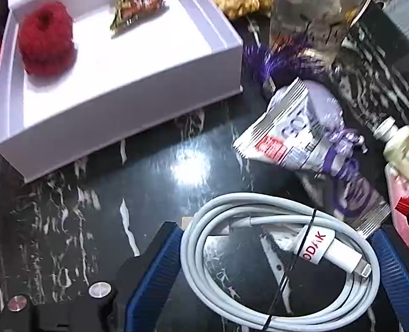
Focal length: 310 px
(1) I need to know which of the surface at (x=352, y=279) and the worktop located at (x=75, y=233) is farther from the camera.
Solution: Looks like the worktop located at (x=75, y=233).
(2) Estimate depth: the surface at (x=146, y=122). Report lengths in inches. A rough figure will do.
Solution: I'd say 10 inches.
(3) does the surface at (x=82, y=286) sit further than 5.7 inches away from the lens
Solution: Yes.
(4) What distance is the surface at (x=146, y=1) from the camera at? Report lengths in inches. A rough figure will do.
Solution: Maybe 13 inches.
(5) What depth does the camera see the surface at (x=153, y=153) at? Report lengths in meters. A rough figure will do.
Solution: Around 0.26 meters.
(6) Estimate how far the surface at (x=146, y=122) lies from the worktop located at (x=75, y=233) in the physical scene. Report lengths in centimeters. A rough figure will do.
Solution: Close to 11 centimeters.
